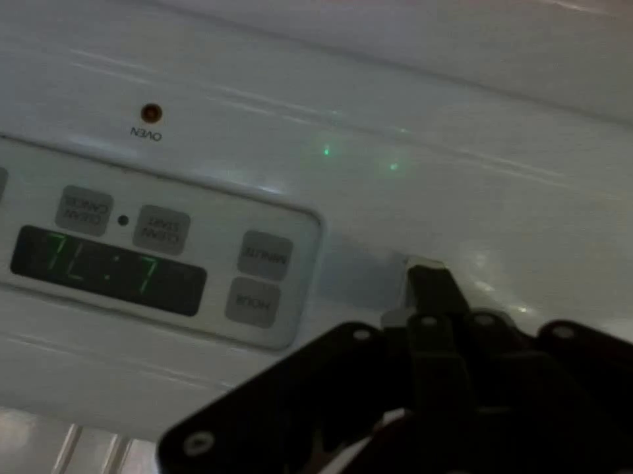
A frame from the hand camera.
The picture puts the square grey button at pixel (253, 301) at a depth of 7.2 in.
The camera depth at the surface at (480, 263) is 7.0 in.
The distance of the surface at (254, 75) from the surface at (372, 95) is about 1.8 in.
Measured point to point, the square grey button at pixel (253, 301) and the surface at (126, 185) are 2.5 in apart.
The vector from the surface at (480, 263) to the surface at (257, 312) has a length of 3.4 in.
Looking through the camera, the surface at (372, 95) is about 7.3 in away.
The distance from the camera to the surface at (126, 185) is 7.3 in.
